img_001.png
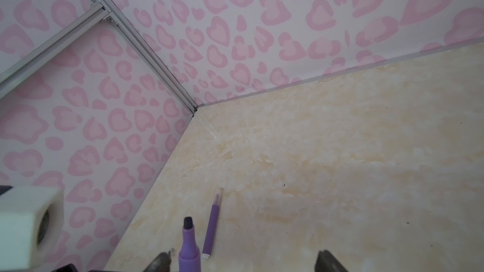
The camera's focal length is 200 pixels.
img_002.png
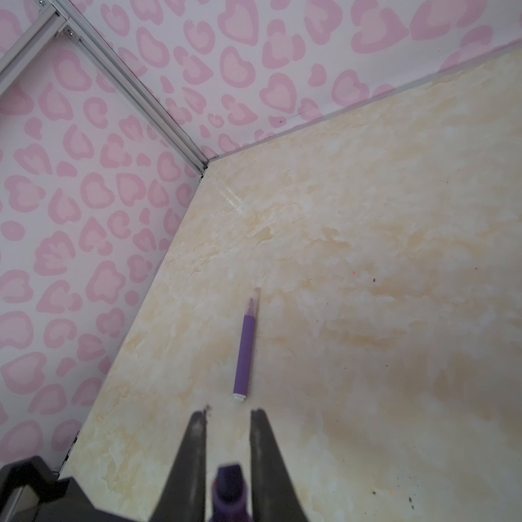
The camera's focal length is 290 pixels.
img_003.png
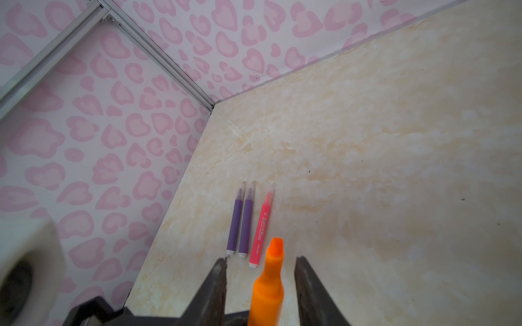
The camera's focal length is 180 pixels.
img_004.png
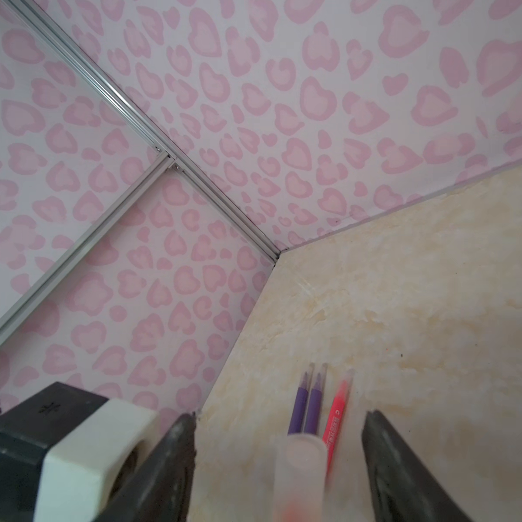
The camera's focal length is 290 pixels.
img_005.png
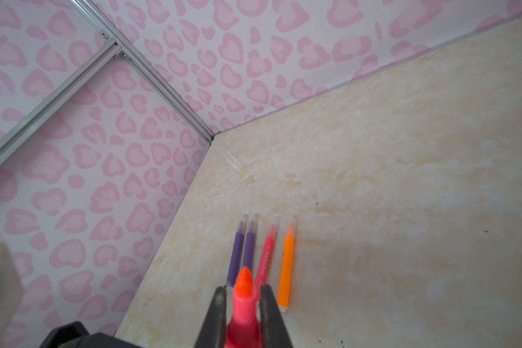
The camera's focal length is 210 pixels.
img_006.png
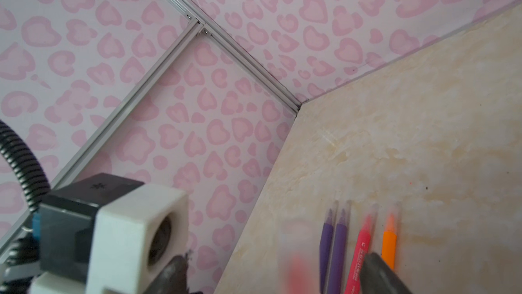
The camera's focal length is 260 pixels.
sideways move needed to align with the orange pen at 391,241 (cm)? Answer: 14.6 right
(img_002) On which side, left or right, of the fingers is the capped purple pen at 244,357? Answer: right
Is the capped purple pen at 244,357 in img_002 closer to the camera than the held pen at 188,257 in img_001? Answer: No
